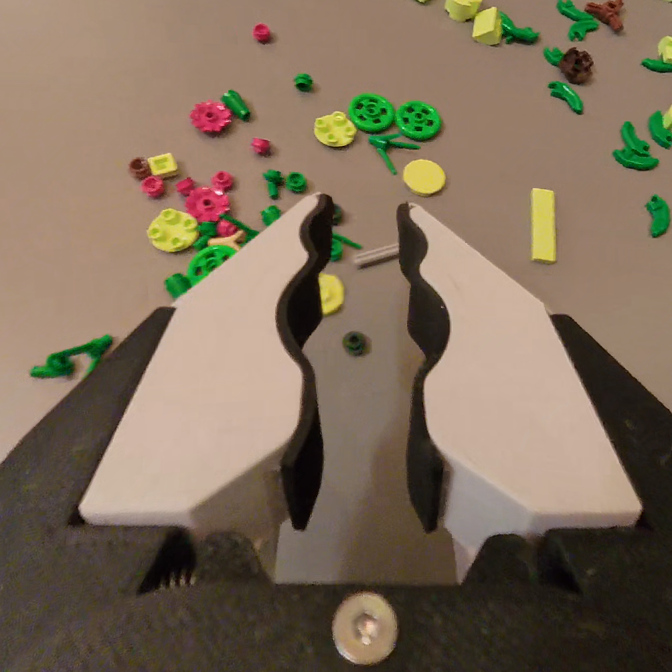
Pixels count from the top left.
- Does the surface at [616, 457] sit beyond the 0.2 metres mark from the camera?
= no
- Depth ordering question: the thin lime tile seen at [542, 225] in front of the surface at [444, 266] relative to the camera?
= no
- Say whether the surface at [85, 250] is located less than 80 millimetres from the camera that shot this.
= no
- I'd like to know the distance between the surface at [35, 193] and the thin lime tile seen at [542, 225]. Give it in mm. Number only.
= 186
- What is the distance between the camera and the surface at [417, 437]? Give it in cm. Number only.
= 8.4
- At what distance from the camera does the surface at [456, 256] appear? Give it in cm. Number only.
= 10.7
